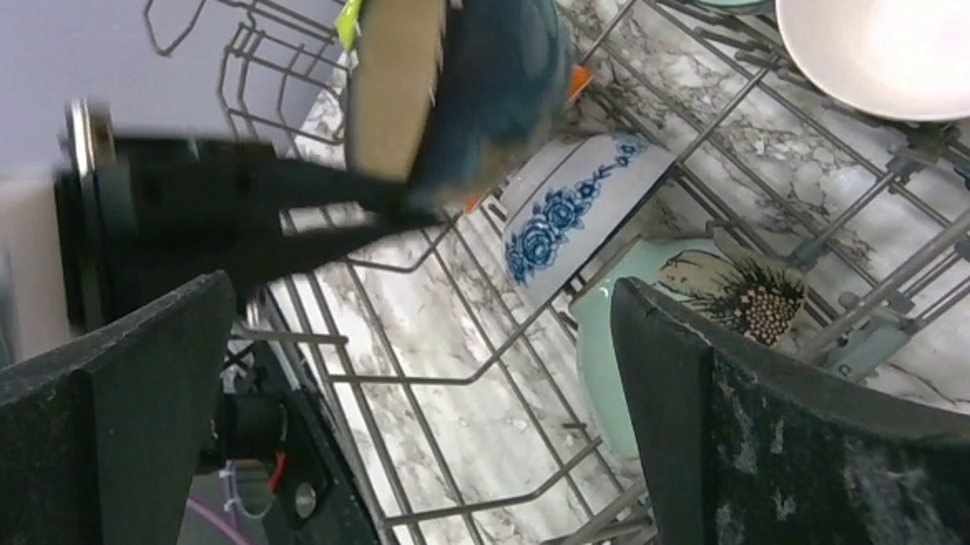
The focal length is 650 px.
<question>Horizontal alignment with the blue-patterned white bowl at pixel (x=595, y=183) requires moving which way, left or right?</question>
<answer>Right.</answer>
<question>Would the gripper have to move left or right to meet the plain white bowl at pixel (x=872, y=2)?</question>
<answer>Right.</answer>
<question>Camera distance of the plain white bowl at pixel (x=872, y=2)?</question>
<answer>29.8 centimeters.</answer>
